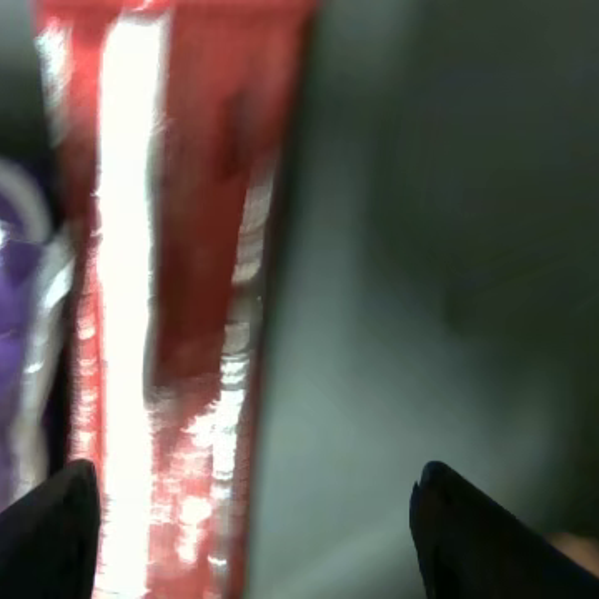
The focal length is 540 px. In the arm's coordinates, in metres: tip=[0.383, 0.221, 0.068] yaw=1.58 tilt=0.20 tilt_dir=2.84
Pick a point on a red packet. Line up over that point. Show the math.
Red packet: pixel (170, 74)
Going straight down, the gripper lands at: (240, 401)
Offset right in the picture ≈ -0.013 m
Offset up in the picture ≈ 0.072 m
Picture right, in the arm's axes = (cos(yaw), sin(yaw)) = (cos(1.58), sin(1.58)) = (-0.009, 1.000)
Picture up, in the arm's axes = (-sin(yaw), cos(yaw)) = (-1.000, -0.009)
Move = offset right × picture right + offset up × picture up = -0.013 × (-0.009, 1.000) + 0.072 × (-1.000, -0.009) = (-0.072, -0.014) m
New position = tip + move = (0.383, 0.221) + (-0.072, -0.014) = (0.311, 0.207) m
Distance to move = √((-0.072)² + (-0.014)²) = 0.073 m
Already lined up (within 0.02 m)? 0.073 ≥ 0.02, so no
